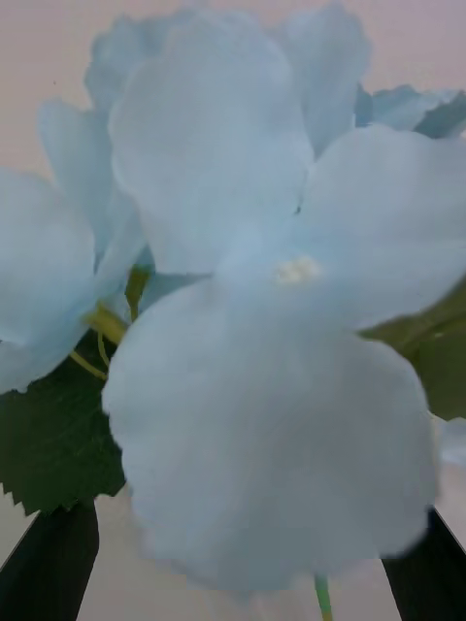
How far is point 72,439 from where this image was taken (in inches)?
3.84

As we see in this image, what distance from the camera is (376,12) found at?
151mm

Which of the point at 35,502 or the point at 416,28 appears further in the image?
the point at 416,28

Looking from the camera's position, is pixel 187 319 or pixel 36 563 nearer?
pixel 187 319

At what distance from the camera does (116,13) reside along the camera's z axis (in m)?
0.145

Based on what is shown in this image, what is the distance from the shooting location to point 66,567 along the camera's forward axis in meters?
0.086

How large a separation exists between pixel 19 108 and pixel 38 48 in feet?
0.078

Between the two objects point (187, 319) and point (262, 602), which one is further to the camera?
point (262, 602)

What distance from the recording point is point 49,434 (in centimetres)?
9.8

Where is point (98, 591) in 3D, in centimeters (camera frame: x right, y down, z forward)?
(-5.2, 11.2, 15.1)

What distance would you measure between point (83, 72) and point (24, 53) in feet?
0.074

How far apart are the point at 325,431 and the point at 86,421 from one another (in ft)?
0.231

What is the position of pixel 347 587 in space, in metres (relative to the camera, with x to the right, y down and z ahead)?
(0.050, 0.116, 0.158)

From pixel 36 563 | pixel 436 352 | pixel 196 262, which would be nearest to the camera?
pixel 196 262

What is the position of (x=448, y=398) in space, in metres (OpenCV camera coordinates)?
(0.060, 0.024, 0.103)

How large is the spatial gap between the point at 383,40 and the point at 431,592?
183mm

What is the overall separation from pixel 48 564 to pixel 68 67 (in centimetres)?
16.2

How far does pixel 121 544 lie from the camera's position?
0.497 ft

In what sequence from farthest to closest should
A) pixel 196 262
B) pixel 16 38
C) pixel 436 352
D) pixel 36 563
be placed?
pixel 16 38 → pixel 436 352 → pixel 36 563 → pixel 196 262

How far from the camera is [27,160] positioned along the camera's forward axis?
5.69 inches

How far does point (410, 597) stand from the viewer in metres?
0.082

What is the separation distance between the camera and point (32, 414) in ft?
0.325

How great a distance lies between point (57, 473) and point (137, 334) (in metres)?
0.063
